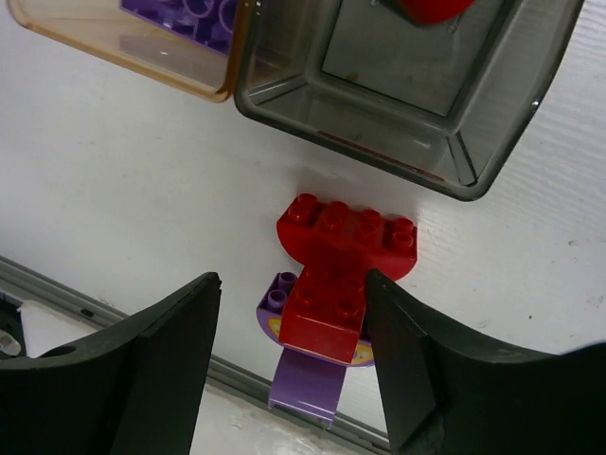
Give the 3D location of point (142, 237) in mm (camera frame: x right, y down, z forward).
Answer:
(-102, 4, 235)

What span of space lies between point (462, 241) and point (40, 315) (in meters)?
0.321

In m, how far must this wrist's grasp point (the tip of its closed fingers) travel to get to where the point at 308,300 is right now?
0.011

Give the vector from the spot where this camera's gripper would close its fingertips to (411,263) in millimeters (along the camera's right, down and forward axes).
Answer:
(51, -5, 10)

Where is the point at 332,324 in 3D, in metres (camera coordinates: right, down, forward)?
(0.011, 0.036, 0.145)

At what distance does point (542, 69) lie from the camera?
9.2cm

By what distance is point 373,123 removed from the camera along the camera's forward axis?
0.549 feet

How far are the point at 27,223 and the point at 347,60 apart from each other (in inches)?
9.53

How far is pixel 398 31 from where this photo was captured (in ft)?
0.486

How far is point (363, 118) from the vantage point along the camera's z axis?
0.167m

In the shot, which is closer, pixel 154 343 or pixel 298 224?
pixel 154 343

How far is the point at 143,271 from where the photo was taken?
0.249m

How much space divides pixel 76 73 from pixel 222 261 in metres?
0.127

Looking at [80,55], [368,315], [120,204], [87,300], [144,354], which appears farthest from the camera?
[87,300]

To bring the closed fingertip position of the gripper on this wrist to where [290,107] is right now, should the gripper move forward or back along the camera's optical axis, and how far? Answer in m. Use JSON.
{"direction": "back", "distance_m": 0.022}

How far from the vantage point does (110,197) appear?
0.227 meters

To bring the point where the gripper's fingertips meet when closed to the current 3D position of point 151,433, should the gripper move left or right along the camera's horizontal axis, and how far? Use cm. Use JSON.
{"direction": "left", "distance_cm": 2.9}

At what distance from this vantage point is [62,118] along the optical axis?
8.27 inches

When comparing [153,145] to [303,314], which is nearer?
[303,314]

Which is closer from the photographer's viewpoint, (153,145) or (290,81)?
(290,81)

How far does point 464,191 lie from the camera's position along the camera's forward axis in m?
0.106

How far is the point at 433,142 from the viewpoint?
6.48 inches

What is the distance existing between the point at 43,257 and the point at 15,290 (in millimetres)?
57

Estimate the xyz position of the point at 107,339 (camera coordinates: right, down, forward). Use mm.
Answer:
(-44, 24, 82)

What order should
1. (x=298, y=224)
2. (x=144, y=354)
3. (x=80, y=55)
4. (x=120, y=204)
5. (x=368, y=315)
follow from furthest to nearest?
(x=120, y=204) > (x=80, y=55) > (x=298, y=224) > (x=368, y=315) > (x=144, y=354)

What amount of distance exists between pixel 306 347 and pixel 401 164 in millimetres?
86

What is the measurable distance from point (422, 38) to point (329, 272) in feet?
0.337
